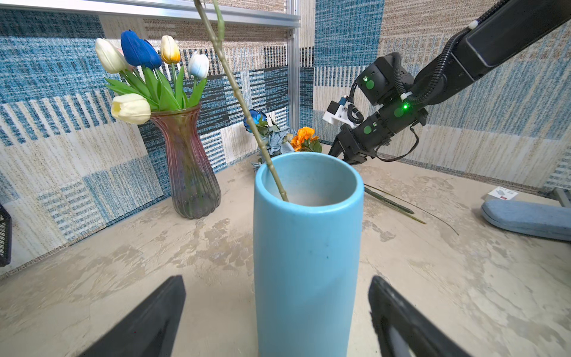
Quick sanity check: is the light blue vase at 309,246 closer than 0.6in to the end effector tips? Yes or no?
no

